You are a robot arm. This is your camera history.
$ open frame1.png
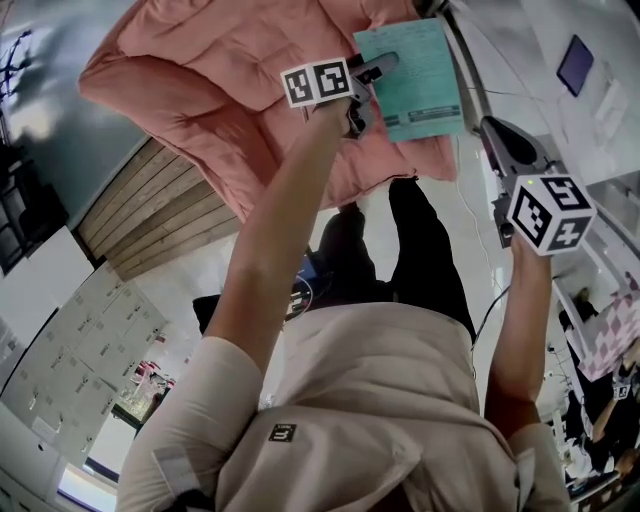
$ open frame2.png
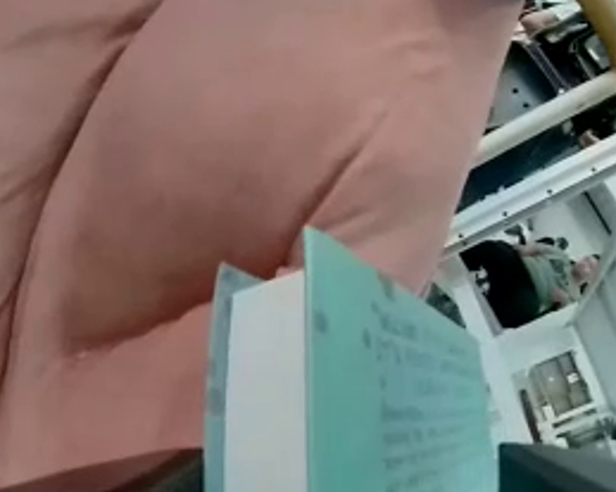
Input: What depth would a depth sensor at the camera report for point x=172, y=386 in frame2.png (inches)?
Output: ~5.8 inches.
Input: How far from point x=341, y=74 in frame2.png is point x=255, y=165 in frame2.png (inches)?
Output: ~2.1 inches.
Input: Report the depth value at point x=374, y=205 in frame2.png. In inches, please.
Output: ~6.0 inches.
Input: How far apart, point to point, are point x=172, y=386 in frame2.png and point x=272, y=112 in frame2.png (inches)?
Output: ~4.9 inches.
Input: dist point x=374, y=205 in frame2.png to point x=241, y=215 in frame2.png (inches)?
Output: ~2.2 inches.
